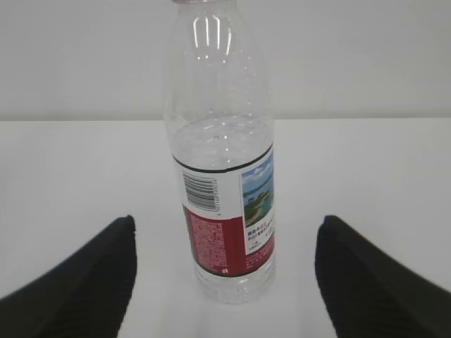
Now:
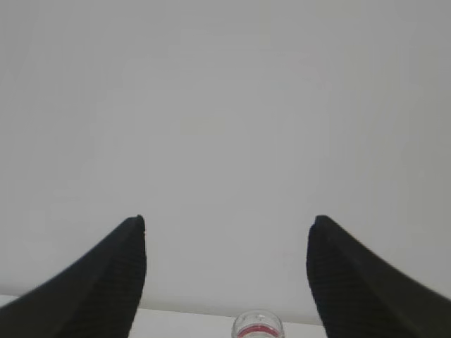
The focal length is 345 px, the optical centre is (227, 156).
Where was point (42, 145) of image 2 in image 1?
out of view
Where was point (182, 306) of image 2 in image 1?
[145, 115]
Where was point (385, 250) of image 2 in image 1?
[355, 27]
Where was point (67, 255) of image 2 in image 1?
[9, 64]
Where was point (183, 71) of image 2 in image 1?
out of view
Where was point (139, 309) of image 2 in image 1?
[100, 121]
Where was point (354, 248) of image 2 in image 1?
on the gripper
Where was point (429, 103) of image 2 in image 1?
out of view
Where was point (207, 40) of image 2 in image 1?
out of view
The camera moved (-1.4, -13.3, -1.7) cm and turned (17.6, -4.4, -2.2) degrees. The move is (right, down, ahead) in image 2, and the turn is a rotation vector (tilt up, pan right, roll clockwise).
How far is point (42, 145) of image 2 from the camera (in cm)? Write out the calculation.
In image 1: out of view, so can't triangulate
Depth ≈ 46.8 cm
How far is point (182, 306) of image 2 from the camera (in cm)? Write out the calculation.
In image 1: (145, 115)
Lens distortion: small
Corrected for the turn = (145, 115) rotated by (-17.6, 4.4, 2.2) degrees = (172, 219)
Shift in y = 219 − 306 = -87 px
Pixels from centre = 219 − 156 = 63 px
Depth = (focal length × move down − pixels from centre × move ahead) ÷ shift = (345 × (-13.3) − 63 × (-1.7)) ÷ (-87) = (-4588.5 − (-107.1)) ÷ (-87) = -4481.4 ÷ (-87) = 51.5 cm
